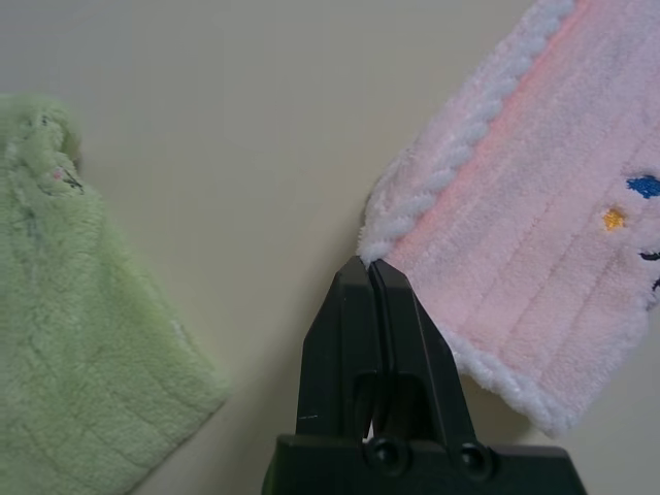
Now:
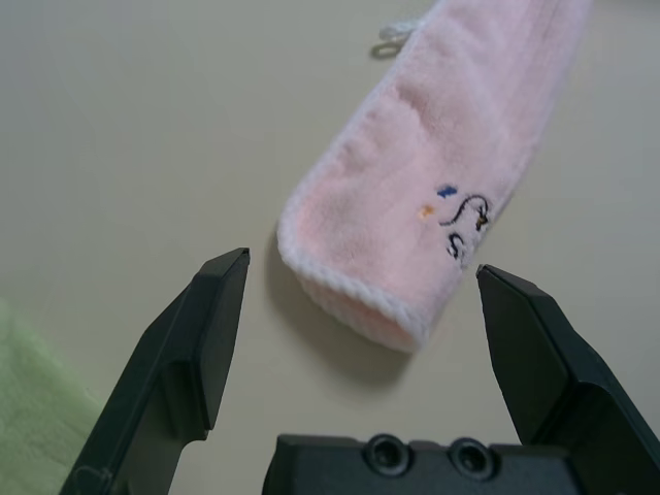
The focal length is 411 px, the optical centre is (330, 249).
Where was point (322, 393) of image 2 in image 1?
hidden
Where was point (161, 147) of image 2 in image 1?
[265, 51]
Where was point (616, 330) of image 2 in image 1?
out of view
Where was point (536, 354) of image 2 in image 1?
on the gripper
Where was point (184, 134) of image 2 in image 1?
[293, 35]
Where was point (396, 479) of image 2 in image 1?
on the gripper
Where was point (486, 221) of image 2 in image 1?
out of view
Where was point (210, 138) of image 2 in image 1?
[322, 40]
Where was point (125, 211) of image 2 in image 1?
[215, 125]
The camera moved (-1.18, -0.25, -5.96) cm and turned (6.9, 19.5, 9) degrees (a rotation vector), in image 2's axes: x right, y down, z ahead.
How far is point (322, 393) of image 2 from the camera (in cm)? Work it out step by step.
Match in image 1: hidden, so can't triangulate
Estimated depth ≈ 20.8 cm
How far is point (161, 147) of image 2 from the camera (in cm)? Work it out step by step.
Match in image 1: (265, 51)
Lens distortion: small
Without the rotation = (265, 51) rotated by (-6.9, -19.5, -9) degrees = (84, 112)
Parallax in x = 84 − 161 = -77 px
Pixels from centre = 84 − 330 = -246 px
Depth = (focal length × move right − pixels from centre × move ahead) / parallax = (411 × (-1.18) − (-246) × (-5.96)) / (-77) = (-484.98 − 1466.16) / (-77) = -1951.14 / (-77) = 25.3 cm
